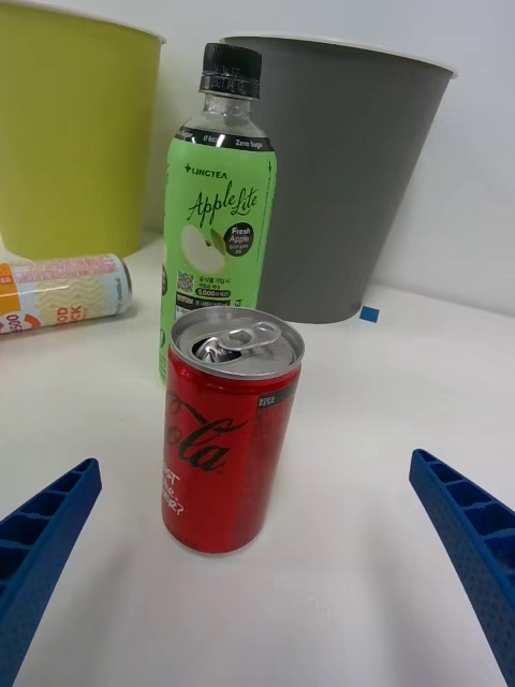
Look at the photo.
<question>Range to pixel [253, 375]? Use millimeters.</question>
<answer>142 millimeters.</answer>
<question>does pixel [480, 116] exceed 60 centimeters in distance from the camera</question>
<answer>Nope.</answer>
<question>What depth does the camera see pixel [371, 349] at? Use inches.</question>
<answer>15.5 inches.</answer>
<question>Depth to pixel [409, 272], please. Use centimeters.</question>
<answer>53.5 centimeters.</answer>
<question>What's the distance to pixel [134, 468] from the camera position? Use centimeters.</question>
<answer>23.3 centimeters.</answer>
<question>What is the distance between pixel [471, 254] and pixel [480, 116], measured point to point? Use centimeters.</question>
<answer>15.0 centimeters.</answer>
